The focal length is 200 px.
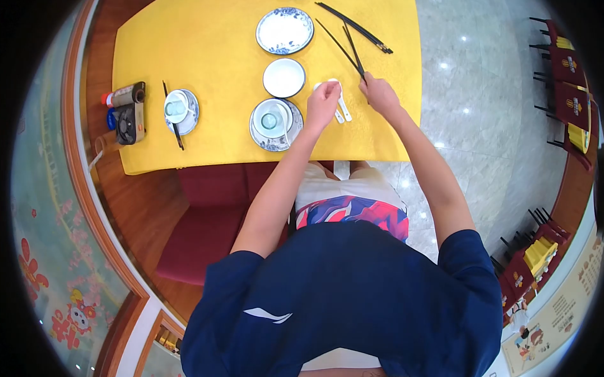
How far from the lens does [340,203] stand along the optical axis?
53.0 centimetres

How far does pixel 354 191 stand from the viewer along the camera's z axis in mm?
569

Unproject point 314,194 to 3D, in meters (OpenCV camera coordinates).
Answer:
(0.040, 0.019, 0.628)

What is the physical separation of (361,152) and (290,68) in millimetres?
329

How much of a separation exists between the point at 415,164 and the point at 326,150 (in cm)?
28.9

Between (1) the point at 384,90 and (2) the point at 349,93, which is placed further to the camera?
(2) the point at 349,93

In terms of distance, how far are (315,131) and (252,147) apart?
27.7 cm

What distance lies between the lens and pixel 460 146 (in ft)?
3.907

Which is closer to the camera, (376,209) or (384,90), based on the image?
(384,90)

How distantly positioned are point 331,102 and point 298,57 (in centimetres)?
21.5

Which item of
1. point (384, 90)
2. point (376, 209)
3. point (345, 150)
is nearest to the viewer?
point (384, 90)

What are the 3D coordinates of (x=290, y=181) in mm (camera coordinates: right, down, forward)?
(-22, -13, 388)

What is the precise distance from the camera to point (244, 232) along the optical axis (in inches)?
14.03

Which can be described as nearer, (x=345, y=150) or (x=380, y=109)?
(x=380, y=109)

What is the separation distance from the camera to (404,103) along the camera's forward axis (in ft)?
1.629

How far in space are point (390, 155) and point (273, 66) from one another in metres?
0.441

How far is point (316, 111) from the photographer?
399mm

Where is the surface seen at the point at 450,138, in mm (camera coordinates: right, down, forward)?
(1152, -400, 1169)

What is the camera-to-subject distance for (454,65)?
0.920 meters

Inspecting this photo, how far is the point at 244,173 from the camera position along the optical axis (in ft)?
3.334

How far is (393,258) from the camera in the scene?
251 millimetres

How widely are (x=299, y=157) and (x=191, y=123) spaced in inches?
17.20

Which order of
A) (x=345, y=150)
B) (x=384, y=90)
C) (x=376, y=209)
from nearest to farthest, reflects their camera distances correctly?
1. (x=384, y=90)
2. (x=376, y=209)
3. (x=345, y=150)
